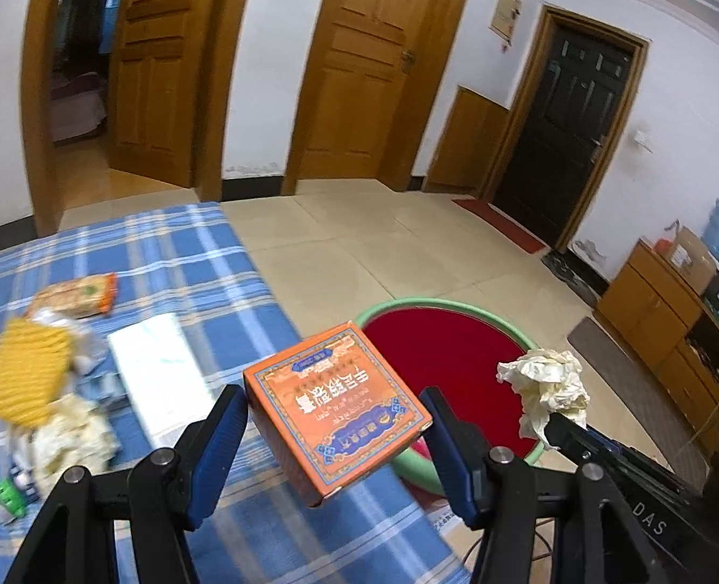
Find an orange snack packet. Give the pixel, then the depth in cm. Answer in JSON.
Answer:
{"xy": [78, 295], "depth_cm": 20.7}

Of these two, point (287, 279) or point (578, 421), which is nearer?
point (578, 421)

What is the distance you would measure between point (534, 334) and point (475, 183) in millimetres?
1793

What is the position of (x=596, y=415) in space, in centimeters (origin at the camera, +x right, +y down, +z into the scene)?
(101.2, 50.2, 105.4)

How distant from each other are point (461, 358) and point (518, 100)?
109.07 inches

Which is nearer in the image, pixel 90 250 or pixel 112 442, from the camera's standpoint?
pixel 112 442

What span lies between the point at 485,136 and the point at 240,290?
270.4 centimetres

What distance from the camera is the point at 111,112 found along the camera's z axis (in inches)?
55.36

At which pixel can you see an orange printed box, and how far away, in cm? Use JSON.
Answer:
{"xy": [335, 407], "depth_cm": 9.5}

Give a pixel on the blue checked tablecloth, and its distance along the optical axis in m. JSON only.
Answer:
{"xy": [169, 257], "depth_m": 0.303}

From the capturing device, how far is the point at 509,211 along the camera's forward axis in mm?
2691

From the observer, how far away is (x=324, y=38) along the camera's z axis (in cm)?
126.5

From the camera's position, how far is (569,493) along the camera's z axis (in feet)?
0.197

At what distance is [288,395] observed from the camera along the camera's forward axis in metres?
0.094

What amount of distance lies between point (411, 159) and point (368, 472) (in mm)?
2314

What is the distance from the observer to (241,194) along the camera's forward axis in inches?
62.82

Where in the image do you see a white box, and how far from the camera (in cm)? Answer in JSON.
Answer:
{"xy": [153, 375], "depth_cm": 17.0}

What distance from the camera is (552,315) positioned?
61.34 inches

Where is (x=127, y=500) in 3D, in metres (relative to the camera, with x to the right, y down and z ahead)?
(-0.055, 0.050, 0.053)

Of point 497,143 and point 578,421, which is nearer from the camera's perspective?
point 578,421

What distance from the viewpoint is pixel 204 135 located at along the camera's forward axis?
4.293 ft
